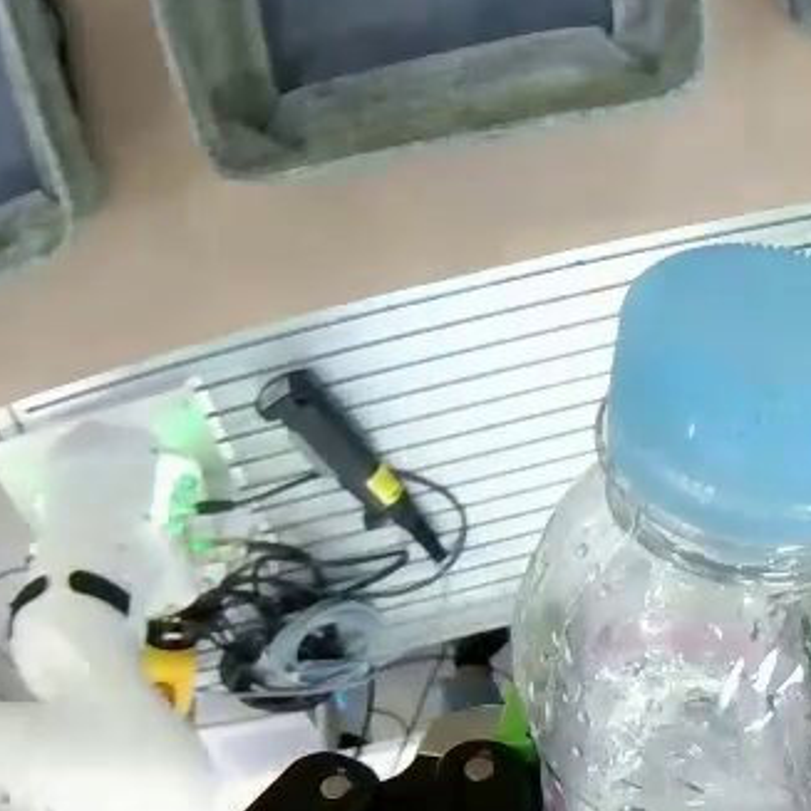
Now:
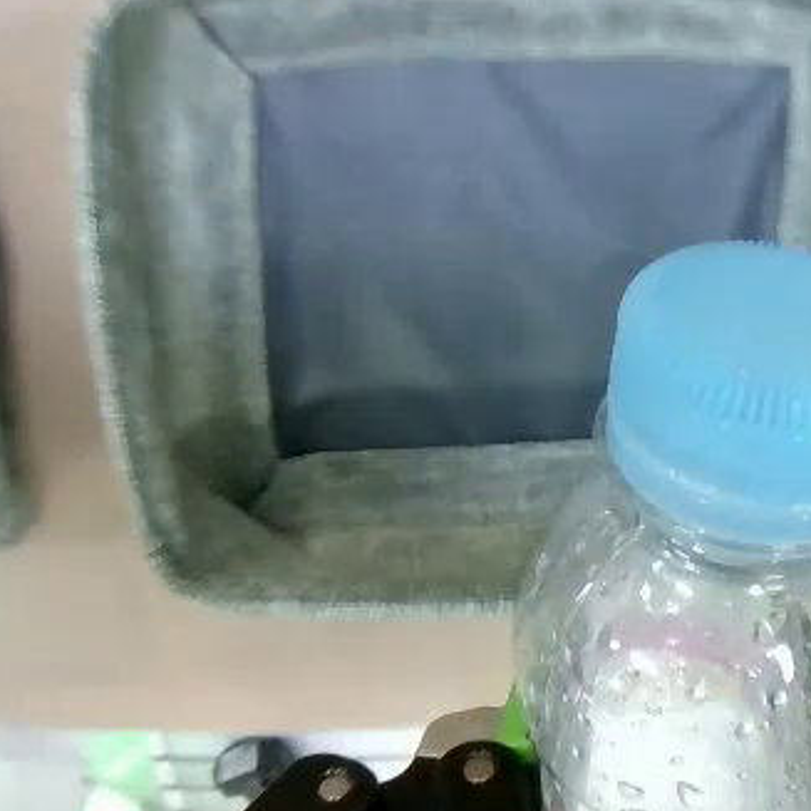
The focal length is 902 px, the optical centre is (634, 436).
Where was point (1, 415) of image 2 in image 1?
[78, 114]
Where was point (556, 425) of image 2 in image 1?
[467, 35]
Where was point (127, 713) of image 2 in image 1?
[190, 328]
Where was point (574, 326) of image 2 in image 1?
out of view
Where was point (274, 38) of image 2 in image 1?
out of view
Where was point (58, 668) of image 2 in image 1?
[134, 307]
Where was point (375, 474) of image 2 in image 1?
[348, 92]
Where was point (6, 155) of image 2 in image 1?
out of view
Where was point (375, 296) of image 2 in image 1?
out of view
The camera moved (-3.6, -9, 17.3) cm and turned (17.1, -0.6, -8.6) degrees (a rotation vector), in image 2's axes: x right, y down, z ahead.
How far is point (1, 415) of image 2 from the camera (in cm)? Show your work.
In image 1: (78, 114)
Lens distortion: too large to triangulate
Depth ≈ 31.5 cm
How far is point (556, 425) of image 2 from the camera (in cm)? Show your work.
In image 1: (467, 35)
Lens distortion: too large to triangulate
Depth ≈ 37.1 cm
